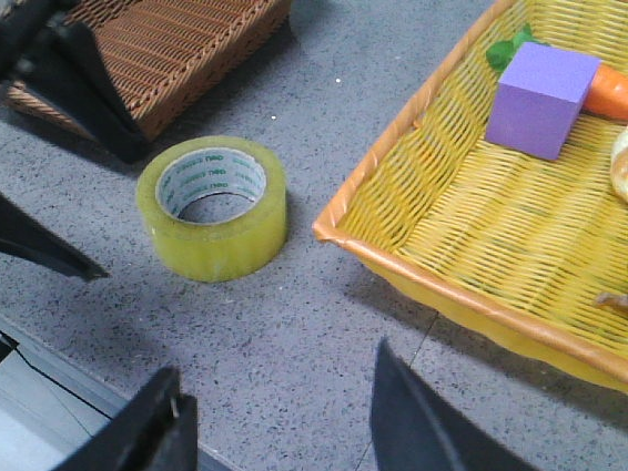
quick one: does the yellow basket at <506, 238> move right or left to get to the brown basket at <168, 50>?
left
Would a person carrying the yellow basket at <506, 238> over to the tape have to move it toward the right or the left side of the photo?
left
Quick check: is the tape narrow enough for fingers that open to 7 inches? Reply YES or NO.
YES
